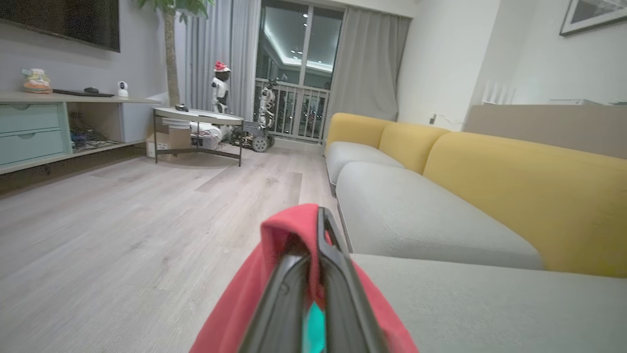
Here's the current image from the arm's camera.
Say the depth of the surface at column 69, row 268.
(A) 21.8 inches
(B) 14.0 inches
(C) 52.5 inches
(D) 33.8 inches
D
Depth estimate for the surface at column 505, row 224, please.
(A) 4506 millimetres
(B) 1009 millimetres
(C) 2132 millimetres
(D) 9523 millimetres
B
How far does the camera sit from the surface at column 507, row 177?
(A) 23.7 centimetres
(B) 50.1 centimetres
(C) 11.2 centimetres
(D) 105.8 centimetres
D
